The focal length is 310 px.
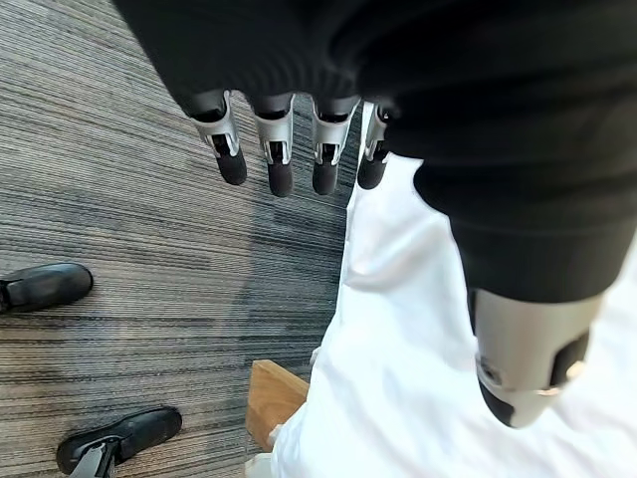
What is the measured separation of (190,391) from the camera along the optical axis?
59.5 centimetres

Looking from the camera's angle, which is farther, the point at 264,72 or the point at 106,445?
the point at 106,445

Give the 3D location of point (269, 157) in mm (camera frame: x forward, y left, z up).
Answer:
(167, 30, 53)

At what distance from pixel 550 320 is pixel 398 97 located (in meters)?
0.059

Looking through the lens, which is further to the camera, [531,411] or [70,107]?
[70,107]

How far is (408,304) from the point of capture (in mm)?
252

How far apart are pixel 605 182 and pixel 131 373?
66.9 cm

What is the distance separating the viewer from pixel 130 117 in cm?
53.1

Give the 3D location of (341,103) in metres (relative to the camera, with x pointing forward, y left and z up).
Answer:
(0.125, -0.007, 0.061)

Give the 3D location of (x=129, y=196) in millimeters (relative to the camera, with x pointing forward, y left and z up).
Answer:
(537, 335, 103)

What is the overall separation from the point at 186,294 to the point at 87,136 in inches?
11.95

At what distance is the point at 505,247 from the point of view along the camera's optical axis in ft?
0.215

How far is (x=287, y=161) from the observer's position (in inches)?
6.72

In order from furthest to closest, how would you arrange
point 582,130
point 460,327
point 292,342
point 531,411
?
point 292,342
point 460,327
point 531,411
point 582,130

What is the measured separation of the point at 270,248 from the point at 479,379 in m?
0.585

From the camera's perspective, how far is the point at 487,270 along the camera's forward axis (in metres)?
0.073

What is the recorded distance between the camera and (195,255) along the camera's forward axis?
591 mm

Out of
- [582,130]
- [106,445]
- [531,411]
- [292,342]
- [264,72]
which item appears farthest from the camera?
[292,342]

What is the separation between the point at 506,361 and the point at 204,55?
107mm

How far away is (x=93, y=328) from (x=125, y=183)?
24.9 centimetres

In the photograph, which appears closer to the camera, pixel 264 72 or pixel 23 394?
pixel 264 72

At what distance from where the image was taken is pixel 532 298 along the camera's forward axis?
0.228ft

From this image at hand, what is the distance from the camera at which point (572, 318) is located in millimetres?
70
